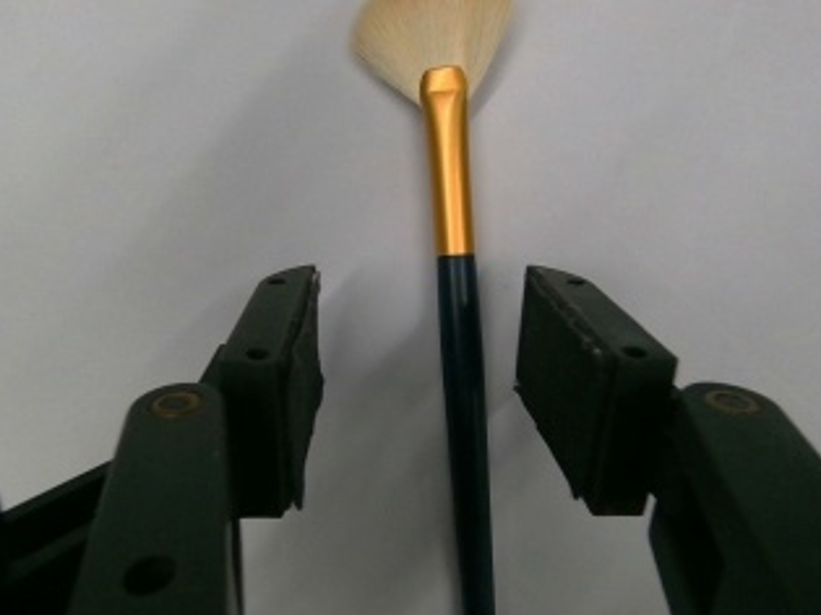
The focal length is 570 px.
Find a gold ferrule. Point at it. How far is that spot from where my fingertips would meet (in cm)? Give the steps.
Where the fingertips would meet: at (434, 345), depth ~ 11.2 cm
Gold ferrule: at (441, 82), depth ~ 10.5 cm
Forward = object depth - fingertip depth = 10.5 - 11.2 = -0.7 cm
Right of the fingertips ~ 0.1 cm
Down from the fingertips ~ -5.0 cm
Straight-line distance = sqrt(forward**2 + right**2 + down**2) = sqrt((-0.7)**2 + 0.1**2 + (-5.0)**2) = 5.0 cm
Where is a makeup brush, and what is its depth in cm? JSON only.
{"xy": [423, 40], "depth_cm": 10.8}
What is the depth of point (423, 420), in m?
0.11
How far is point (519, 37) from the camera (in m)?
0.11
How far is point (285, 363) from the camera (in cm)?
7.2
